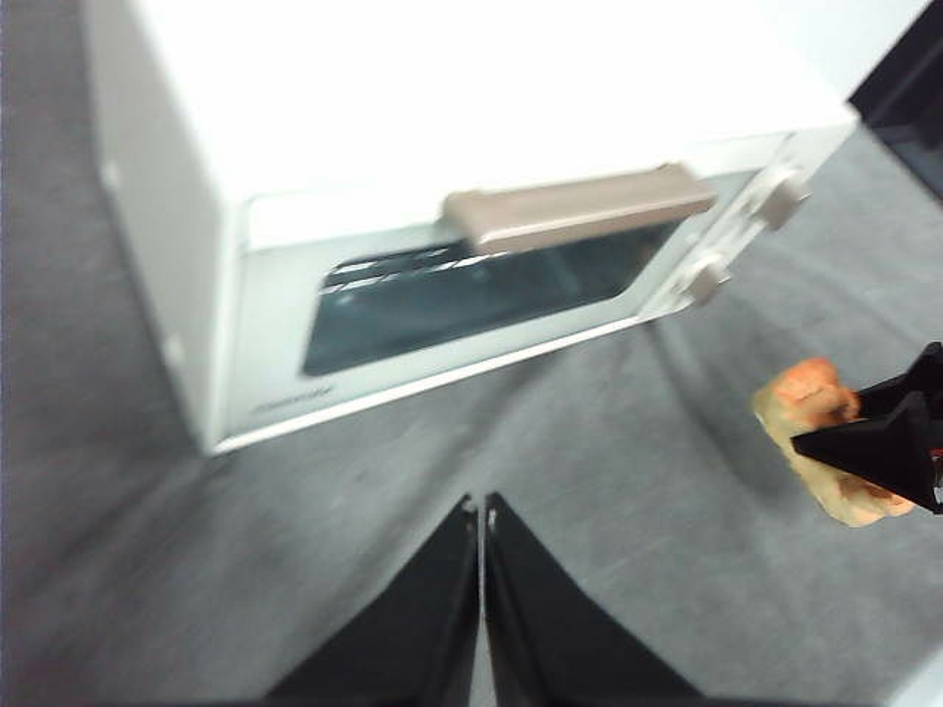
**Question:** Estimate how much forward motion is left before the fingertips draw level with the handle at (538,217). No need to be exact. Reply in plain English.
**Answer:** The forward distance from the fingertips along the gripper's axis to the handle at (538,217) is 145 mm.

**Question:** which direction should the robot hand go, and how much, to face the handle at (538,217) straight on
No need to be exact. Reply in plain English.
**Answer:** Getting the TCP in line with the handle at (538,217) takes 22 mm right and 31 mm up.

